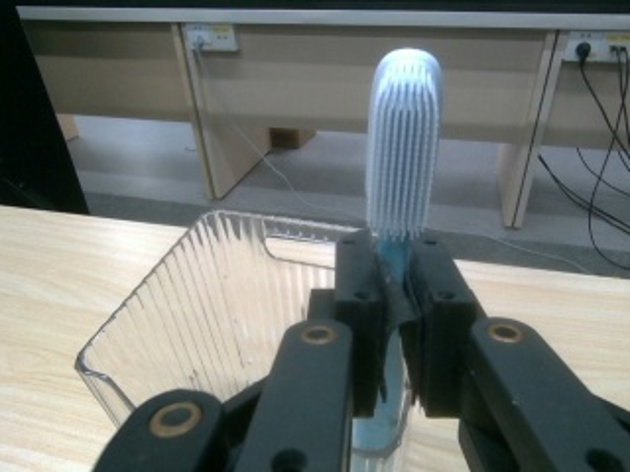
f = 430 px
Operator: In this image, which is closer: the box at 215,317 or the pale blue toothbrush at 402,148?
A. the box
B. the pale blue toothbrush
Robot: B.
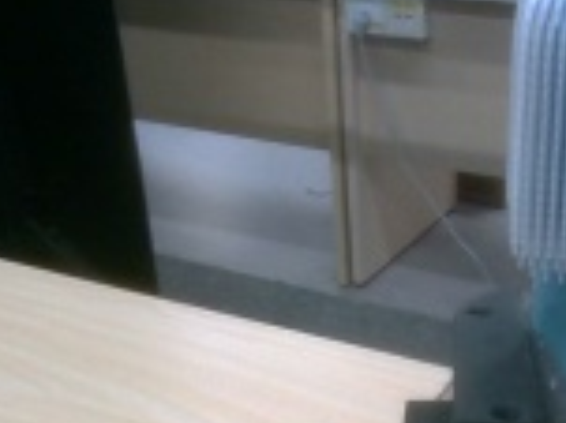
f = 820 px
Operator: In this image, which is closer: the point at 219,121 or the point at 50,417?
A. the point at 50,417
B. the point at 219,121
Robot: A.
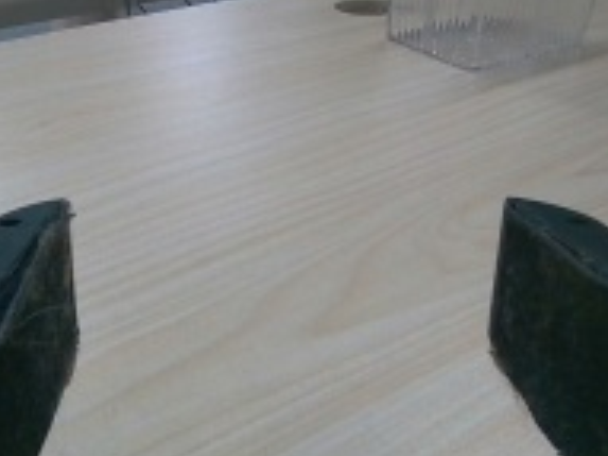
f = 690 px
Operator: In this image, which is closer: the point at 434,122 or the point at 342,30?
A. the point at 342,30
B. the point at 434,122
Robot: B.
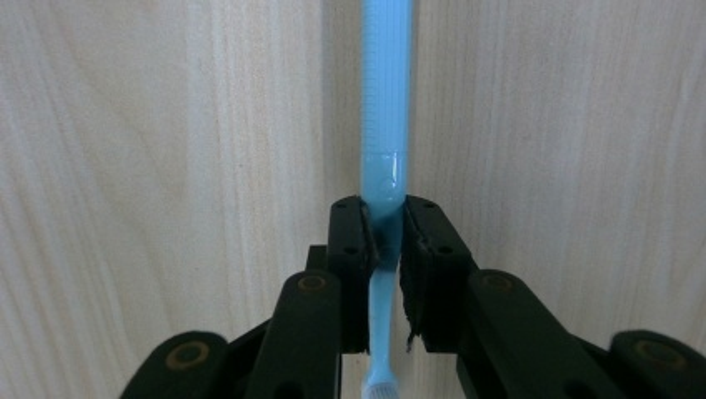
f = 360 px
Operator: In this image, which is closer: the blue handle at 387,100 or the point at 80,330?
A. the blue handle at 387,100
B. the point at 80,330
Robot: A.
